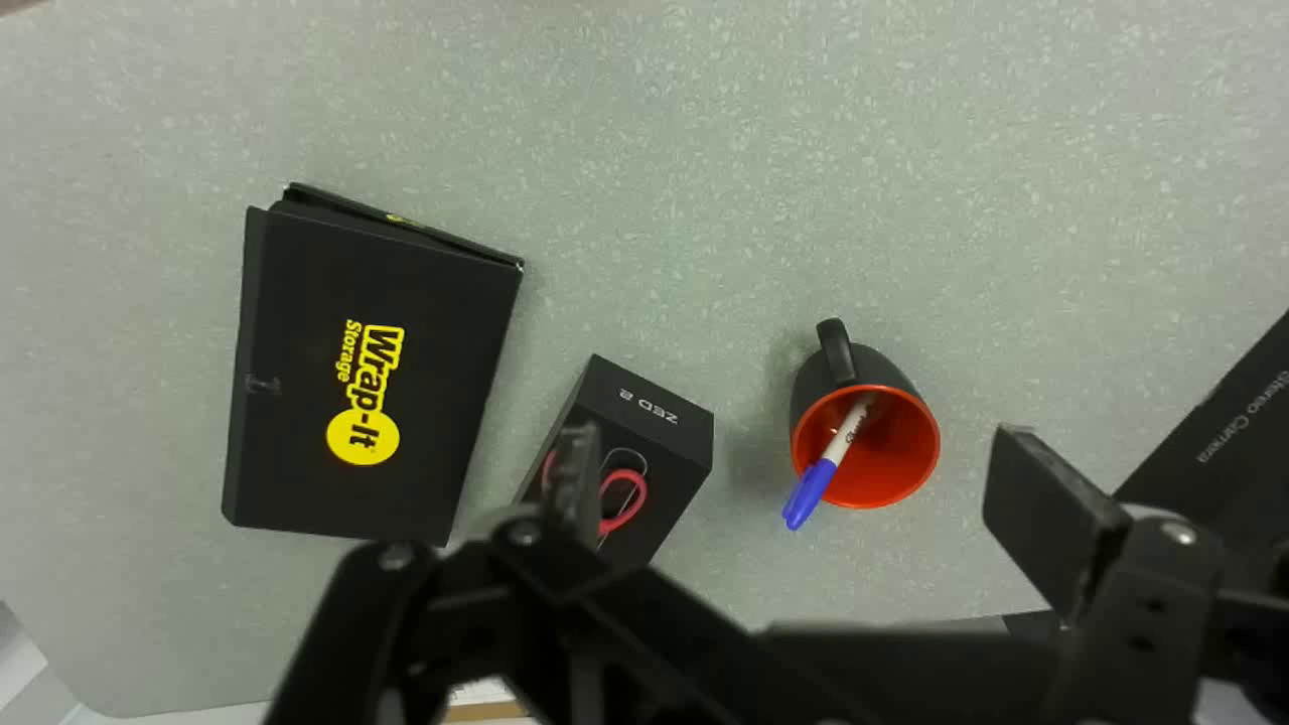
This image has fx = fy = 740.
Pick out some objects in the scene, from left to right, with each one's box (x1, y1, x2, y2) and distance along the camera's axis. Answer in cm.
black ZED 2 box: [223, 184, 523, 545], 50.7 cm
black ZED 2 box: [519, 355, 714, 566], 48.8 cm
blue marker pen: [782, 392, 875, 531], 45.4 cm
black and orange mug: [790, 318, 940, 509], 49.4 cm
black ZED 2 box: [1115, 313, 1289, 553], 48.7 cm

